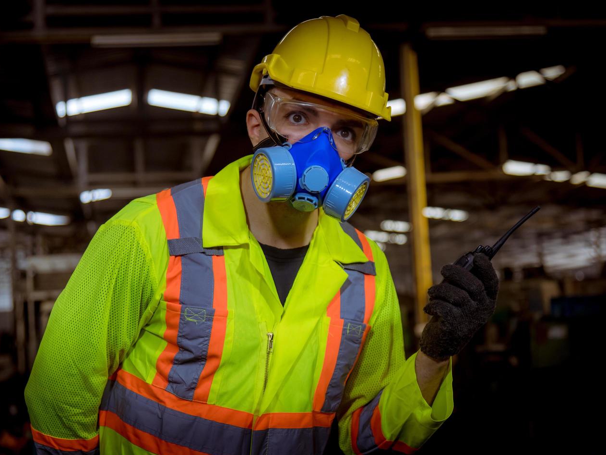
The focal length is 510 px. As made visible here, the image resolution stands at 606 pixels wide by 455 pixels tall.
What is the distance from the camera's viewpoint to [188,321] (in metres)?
1.51

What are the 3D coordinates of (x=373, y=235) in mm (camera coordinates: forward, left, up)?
(25214, -3496, -405)

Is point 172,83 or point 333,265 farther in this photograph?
point 172,83

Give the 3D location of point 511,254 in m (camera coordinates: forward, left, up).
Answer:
(31.47, -12.86, -1.69)

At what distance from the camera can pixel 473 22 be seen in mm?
5187

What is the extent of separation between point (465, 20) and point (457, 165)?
7.90 meters

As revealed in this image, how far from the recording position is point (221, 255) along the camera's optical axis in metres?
1.60

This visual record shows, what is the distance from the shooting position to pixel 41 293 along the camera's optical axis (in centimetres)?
863

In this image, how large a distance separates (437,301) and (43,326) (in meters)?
9.42

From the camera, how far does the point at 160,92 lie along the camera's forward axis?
378 inches

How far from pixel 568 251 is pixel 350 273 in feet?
110

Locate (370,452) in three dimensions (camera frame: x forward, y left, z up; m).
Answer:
(1.78, -0.23, -0.78)

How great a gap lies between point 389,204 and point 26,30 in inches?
554

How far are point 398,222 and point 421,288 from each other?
16718 millimetres

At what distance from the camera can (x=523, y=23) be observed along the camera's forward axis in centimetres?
526

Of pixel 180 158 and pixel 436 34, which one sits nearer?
pixel 436 34

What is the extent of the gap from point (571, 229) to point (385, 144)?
66.5ft

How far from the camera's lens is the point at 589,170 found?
11.4 meters

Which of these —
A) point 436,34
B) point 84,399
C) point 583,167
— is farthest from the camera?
point 583,167

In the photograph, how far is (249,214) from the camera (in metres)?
1.78

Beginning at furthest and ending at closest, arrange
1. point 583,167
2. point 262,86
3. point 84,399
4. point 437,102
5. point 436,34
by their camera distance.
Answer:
point 583,167 → point 437,102 → point 436,34 → point 262,86 → point 84,399

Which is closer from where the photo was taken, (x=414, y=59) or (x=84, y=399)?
(x=84, y=399)

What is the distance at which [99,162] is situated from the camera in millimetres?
12959
